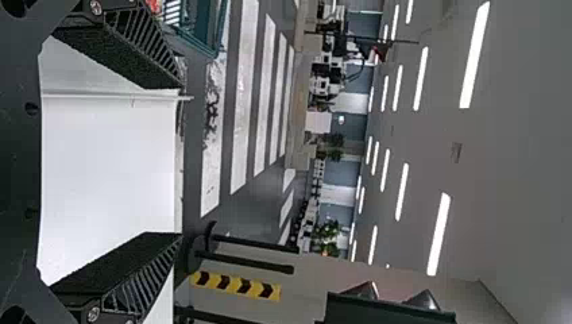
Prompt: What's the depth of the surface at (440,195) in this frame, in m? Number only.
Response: 4.208

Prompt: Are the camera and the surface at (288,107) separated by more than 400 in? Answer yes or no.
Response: No

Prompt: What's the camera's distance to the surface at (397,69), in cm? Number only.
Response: 850.2

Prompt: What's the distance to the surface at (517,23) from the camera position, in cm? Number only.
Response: 282.2

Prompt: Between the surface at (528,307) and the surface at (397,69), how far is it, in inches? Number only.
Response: 294.0

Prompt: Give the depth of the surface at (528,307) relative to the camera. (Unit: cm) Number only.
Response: 221.5

